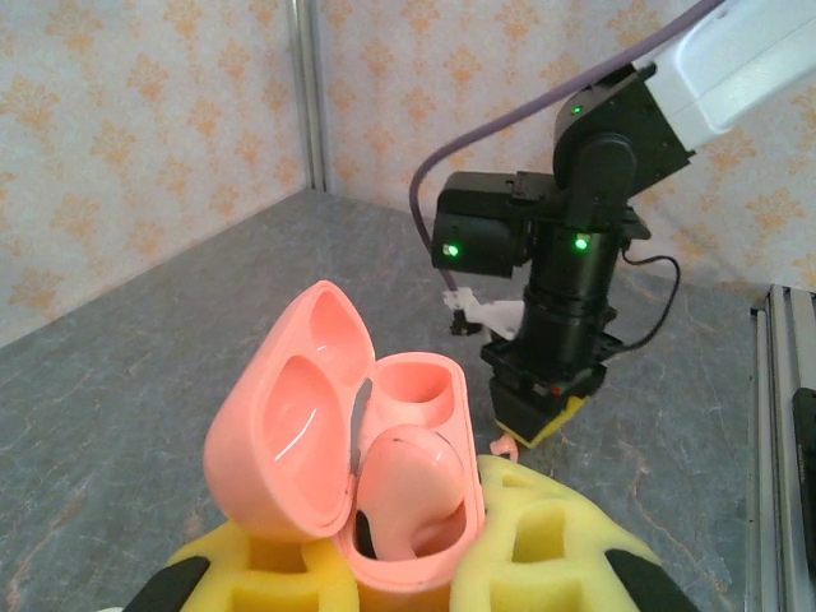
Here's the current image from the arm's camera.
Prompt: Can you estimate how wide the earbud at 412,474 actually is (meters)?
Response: 0.017 m.

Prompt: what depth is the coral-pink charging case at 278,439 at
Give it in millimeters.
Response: 67 mm.

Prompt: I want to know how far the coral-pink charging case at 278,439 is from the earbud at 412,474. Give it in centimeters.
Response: 1.9 cm.

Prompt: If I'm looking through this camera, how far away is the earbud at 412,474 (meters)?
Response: 0.067 m.

